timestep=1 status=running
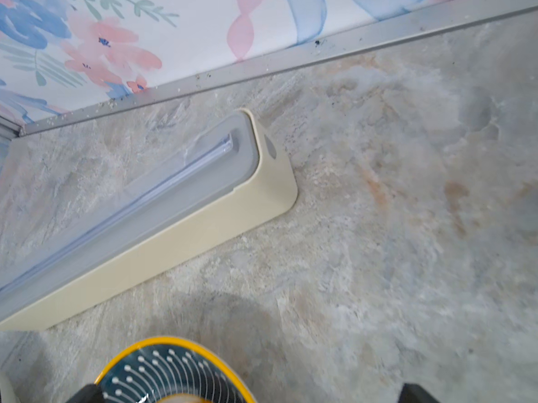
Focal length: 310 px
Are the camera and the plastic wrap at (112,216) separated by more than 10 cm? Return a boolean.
true

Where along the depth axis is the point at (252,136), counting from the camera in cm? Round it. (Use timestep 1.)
19 cm from the camera.

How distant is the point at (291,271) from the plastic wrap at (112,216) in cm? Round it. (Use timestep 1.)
I'd say 14 cm.

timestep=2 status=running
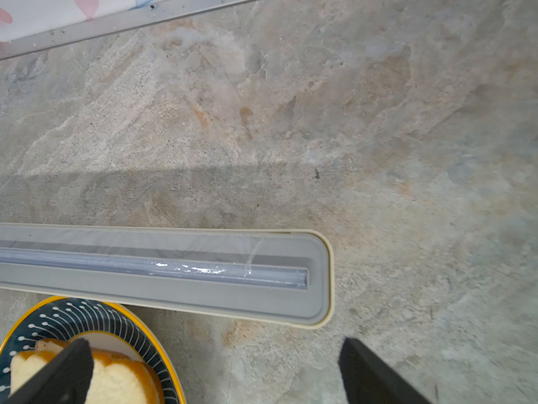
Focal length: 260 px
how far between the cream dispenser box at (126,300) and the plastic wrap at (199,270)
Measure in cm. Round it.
Around 6 cm, point to point.

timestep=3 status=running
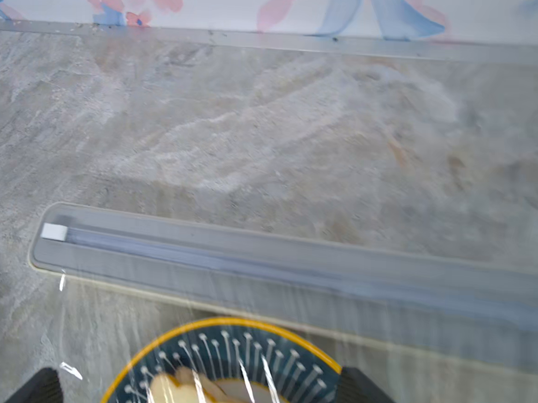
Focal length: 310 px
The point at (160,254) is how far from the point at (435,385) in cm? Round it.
It comes to 21 cm.

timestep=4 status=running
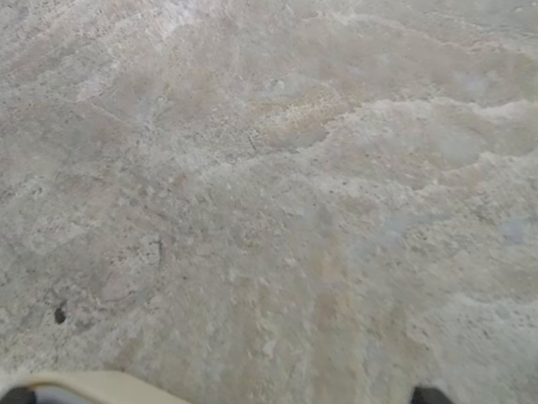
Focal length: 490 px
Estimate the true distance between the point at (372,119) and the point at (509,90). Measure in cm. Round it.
approx 5 cm

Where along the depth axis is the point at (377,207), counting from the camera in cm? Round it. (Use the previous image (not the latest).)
The depth is 29 cm.

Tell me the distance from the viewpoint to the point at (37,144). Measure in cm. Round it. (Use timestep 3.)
The camera is 32 cm from the point at (37,144).

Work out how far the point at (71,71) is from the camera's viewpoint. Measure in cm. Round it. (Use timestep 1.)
Looks like 41 cm.

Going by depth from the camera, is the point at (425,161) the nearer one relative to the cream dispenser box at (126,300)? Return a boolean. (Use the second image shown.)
false

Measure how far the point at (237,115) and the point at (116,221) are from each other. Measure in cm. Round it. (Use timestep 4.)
It comes to 6 cm.

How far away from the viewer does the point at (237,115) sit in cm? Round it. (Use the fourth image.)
Approximately 19 cm.

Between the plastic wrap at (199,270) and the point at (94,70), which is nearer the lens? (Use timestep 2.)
Closer: the plastic wrap at (199,270)

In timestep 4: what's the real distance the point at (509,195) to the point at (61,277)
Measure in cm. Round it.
Looks like 16 cm.

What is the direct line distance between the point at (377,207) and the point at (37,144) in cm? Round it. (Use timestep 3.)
Around 36 cm.

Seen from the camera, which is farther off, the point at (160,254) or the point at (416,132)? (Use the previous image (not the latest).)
The point at (416,132) is more distant.

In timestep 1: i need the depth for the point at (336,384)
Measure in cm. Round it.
The depth is 18 cm.

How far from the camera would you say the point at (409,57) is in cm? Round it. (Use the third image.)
35 cm.

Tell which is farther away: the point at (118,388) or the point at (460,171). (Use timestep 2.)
The point at (460,171) is the more distant one.

